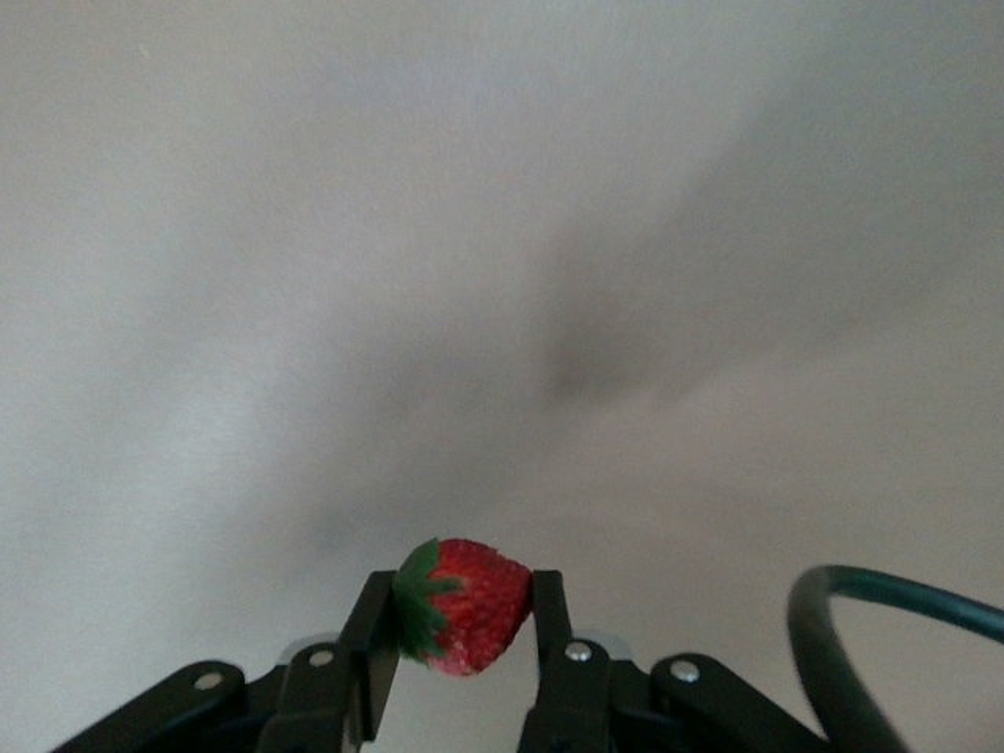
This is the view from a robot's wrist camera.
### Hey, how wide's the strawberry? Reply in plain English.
The breadth of the strawberry is about 3.2 cm.

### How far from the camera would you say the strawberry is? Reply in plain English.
The distance from the camera to the strawberry comes out to 13.7 cm.

